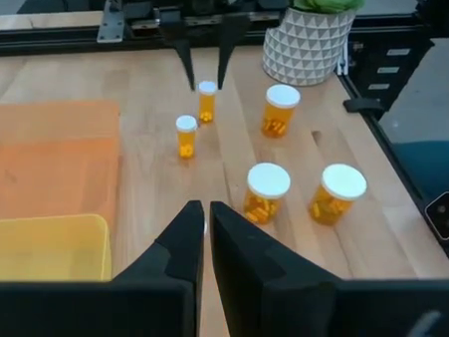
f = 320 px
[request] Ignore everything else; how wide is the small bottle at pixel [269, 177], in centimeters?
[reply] Roughly 3.7 centimeters.
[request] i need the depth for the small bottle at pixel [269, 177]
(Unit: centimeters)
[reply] It's 34.6 centimeters away.
